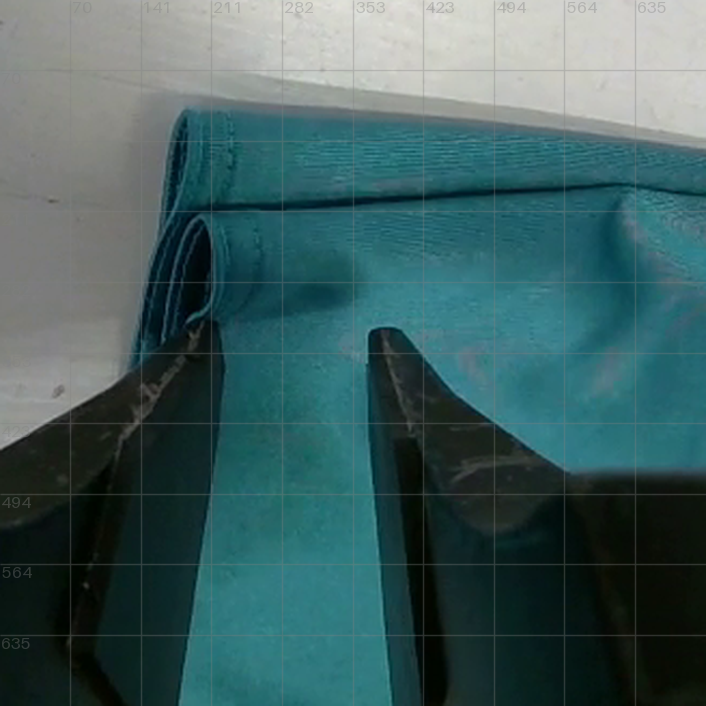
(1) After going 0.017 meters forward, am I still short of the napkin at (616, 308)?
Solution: Yes
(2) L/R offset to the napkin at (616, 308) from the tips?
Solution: 0.072 meters right
